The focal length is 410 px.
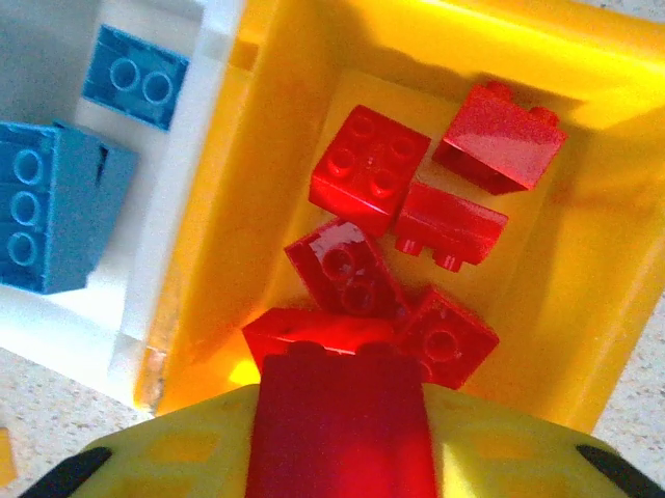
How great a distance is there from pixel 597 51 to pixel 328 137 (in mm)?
100

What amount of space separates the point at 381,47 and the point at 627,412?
0.180m

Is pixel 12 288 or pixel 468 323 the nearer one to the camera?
pixel 468 323

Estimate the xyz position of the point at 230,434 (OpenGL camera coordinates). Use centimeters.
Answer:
(-1.7, -3.0, -6.8)

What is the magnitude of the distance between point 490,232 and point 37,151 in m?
0.167

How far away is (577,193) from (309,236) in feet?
0.313

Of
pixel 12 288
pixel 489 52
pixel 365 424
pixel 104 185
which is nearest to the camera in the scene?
pixel 365 424

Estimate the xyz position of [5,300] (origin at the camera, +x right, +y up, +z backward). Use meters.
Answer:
(-0.154, -0.022, -0.189)

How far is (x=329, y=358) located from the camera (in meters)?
0.081

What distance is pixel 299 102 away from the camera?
139mm

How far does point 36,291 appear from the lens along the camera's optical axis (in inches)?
6.21

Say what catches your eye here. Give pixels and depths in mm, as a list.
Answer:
- yellow bin (582,260): 120 mm
- red brick (343,398): 75 mm
- white bin (158,208): 114 mm

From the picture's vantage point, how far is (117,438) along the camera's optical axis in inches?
2.62

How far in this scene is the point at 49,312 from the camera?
201 mm

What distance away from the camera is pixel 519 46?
0.343 feet

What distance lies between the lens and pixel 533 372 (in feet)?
0.408

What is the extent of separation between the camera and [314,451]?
68mm

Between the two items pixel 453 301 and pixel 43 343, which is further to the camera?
pixel 43 343
